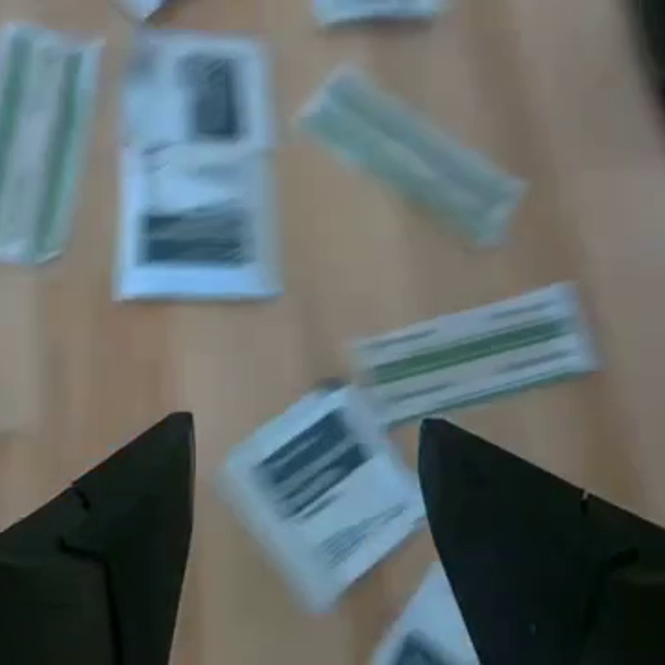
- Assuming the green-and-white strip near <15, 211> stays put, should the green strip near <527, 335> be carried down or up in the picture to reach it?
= up
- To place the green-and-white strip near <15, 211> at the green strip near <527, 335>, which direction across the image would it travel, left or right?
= right
